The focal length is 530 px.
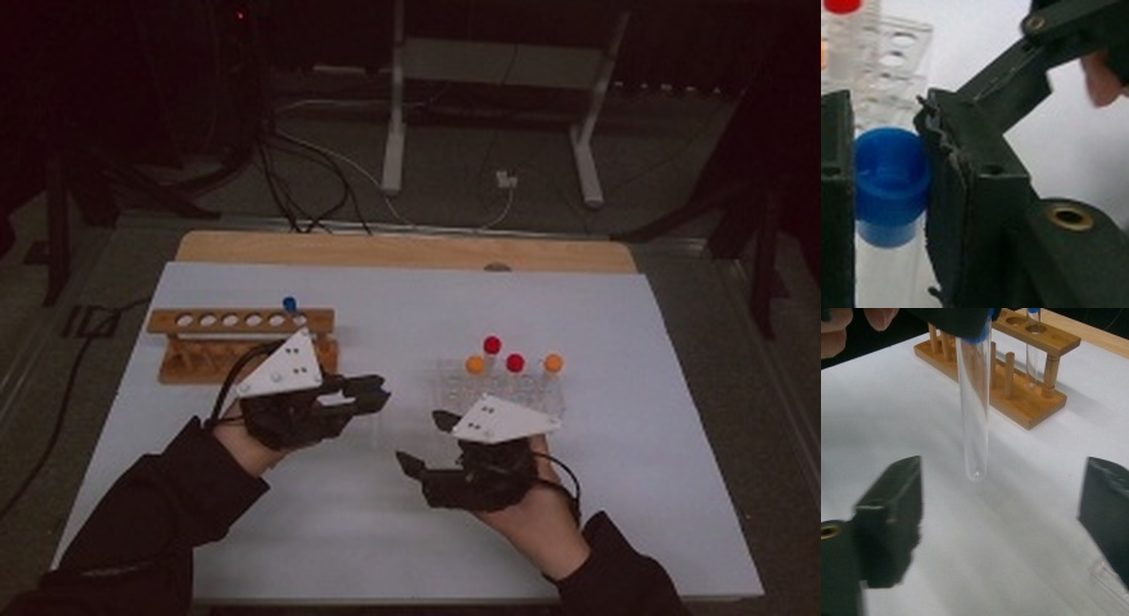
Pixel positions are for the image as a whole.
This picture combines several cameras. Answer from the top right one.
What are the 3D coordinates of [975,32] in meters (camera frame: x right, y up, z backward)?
(-0.002, 0.109, -0.481)

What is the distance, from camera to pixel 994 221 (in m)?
0.081

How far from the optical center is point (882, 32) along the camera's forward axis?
334 mm

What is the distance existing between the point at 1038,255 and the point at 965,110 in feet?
0.113

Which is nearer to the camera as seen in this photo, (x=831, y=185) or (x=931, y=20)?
(x=831, y=185)

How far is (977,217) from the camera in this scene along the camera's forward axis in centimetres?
8.0

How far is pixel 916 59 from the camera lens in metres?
0.321

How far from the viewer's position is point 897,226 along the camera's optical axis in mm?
94

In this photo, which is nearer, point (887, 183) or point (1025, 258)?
point (1025, 258)

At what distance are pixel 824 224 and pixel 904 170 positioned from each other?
0.97 inches

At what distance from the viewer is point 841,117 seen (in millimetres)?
94

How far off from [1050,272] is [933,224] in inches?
1.23

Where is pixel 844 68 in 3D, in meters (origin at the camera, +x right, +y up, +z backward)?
(-0.073, 0.048, -0.288)

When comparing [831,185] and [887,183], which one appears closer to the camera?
[831,185]

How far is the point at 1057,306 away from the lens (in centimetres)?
6.6

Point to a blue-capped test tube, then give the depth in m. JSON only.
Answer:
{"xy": [889, 192], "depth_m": 0.092}

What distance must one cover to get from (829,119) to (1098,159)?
0.312 m

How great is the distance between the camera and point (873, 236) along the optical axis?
0.321 ft
